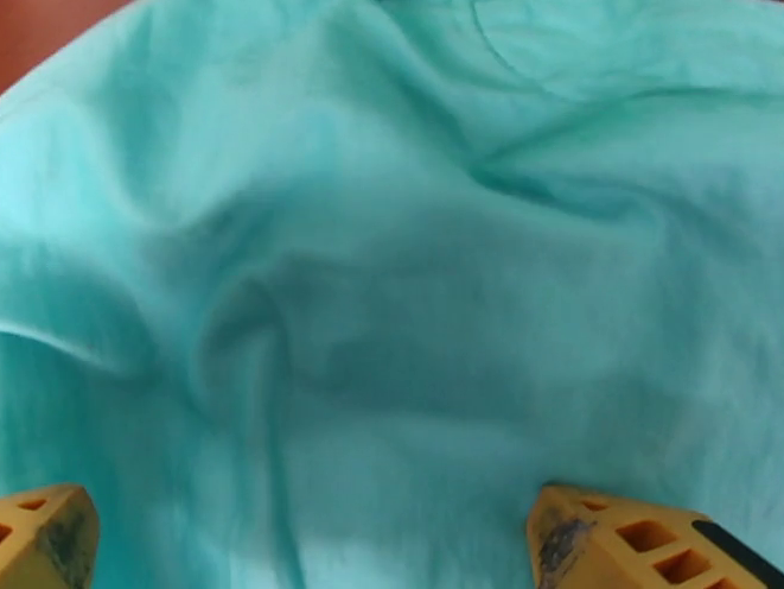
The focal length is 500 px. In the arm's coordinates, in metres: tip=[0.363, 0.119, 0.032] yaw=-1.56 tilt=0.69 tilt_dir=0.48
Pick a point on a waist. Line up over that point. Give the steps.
Waist: at (665, 39)
Where the gripper would land: (351, 494)
Error right in the picture ≈ 0.079 m
Error up in the picture ≈ 0.097 m
Picture right, in the arm's axes = (cos(yaw), sin(yaw)) = (cos(-1.56), sin(-1.56)) = (0.011, -1.000)
Picture up, in the arm's axes = (-sin(yaw), cos(yaw)) = (1.000, 0.011)
Move = error right × picture right + error up × picture up = 0.079 × (0.011, -1.000) + 0.097 × (1.000, 0.011) = (0.098, -0.078) m
New position = tip + move = (0.363, 0.119) + (0.098, -0.078) = (0.461, 0.041) m
Distance to move = √(0.098² + (-0.078)²) = 0.125 m
Lined up before moving (within 0.02 m)? 0.125 ≥ 0.02, so no
